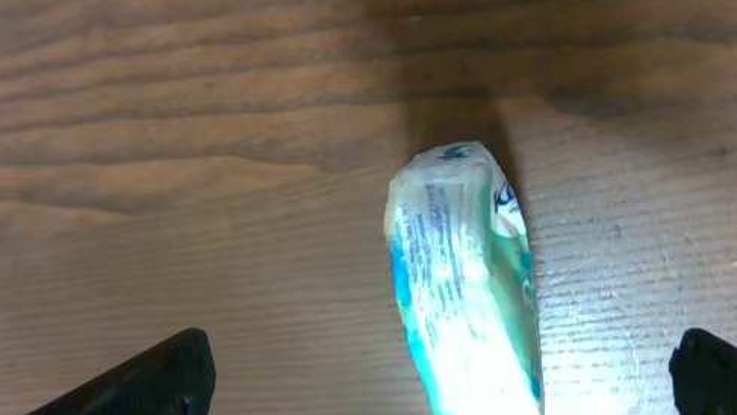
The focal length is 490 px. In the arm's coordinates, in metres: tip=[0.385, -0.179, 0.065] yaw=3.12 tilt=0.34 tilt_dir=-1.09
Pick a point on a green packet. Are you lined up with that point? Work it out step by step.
Green packet: pixel (453, 220)
Spot straight below the gripper: (450, 309)
Offset right in the image ~ 0.001 m
Offset up in the image ~ 0.022 m
Image right, in the arm's axes = (cos(yaw), sin(yaw)) = (cos(3.12), sin(3.12)) = (-1.000, 0.022)
Image up, in the arm's axes = (-sin(yaw), cos(yaw)) = (-0.022, -1.000)
Move = offset right * image right + offset up * image up = 0.001 * (-1.000, 0.022) + 0.022 * (-0.022, -1.000) = (-0.001, -0.022) m
Goal = tip + move = (0.385, -0.179) + (-0.001, -0.022) = (0.384, -0.201) m
Distance to move = sqrt((-0.001)**2 + (-0.022)**2) = 0.022 m
Lined up (within 0.02 m)? 0.022 >= 0.02, so no
